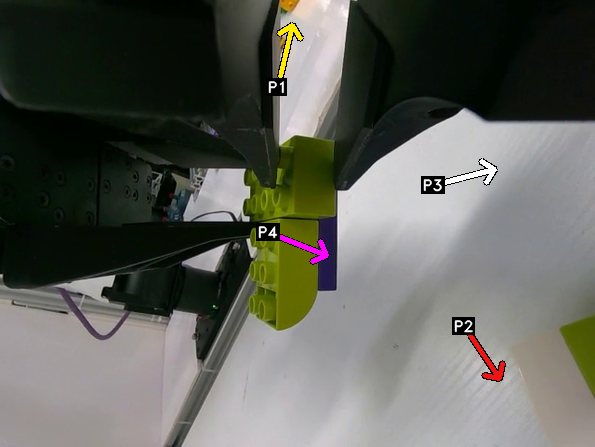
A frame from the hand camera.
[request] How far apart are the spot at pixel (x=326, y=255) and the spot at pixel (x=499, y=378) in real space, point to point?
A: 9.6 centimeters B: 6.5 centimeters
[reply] A: 9.6 centimeters
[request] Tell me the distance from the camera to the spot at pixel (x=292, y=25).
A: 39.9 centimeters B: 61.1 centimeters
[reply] B: 61.1 centimeters
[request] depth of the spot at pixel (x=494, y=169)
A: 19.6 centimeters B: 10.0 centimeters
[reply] A: 19.6 centimeters
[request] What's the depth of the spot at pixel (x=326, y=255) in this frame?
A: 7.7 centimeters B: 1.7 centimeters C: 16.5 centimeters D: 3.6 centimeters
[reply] C: 16.5 centimeters
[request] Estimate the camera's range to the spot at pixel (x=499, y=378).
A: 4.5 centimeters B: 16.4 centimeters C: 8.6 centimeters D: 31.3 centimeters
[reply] B: 16.4 centimeters
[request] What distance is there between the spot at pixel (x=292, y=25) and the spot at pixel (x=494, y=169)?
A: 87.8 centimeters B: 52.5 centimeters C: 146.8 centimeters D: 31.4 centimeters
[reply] B: 52.5 centimeters
